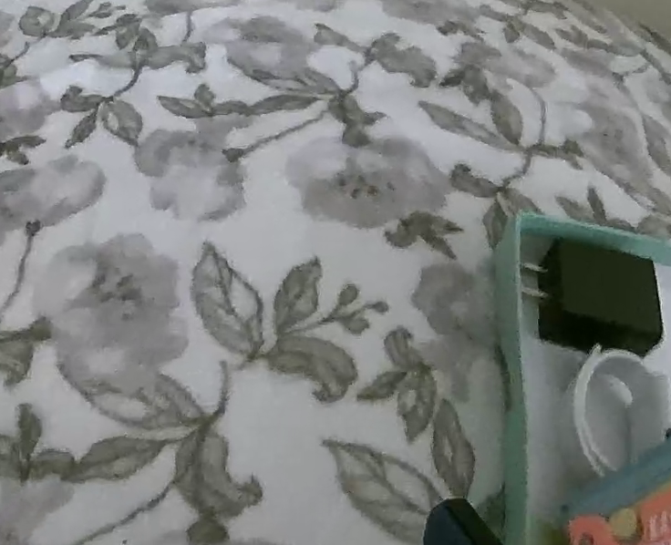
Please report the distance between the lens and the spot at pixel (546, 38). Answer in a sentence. Looking through the camera, the spot at pixel (546, 38) is about 0.369 meters away.
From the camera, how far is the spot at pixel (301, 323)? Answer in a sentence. In this image, the depth of the spot at pixel (301, 323) is roughly 0.221 meters.
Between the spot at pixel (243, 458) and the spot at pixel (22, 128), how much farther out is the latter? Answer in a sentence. The camera's distance to the spot at pixel (22, 128) is greater than its distance to the spot at pixel (243, 458) by 0.073 meters.
